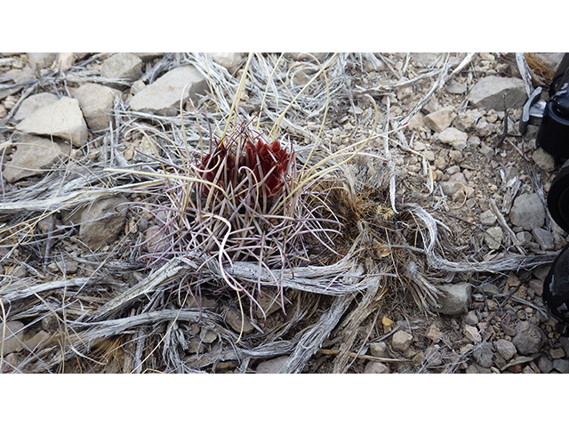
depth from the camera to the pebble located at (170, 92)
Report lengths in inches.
I'd estimate 21.1 in.

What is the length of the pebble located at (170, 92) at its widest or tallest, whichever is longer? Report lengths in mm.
Maybe 73 mm.

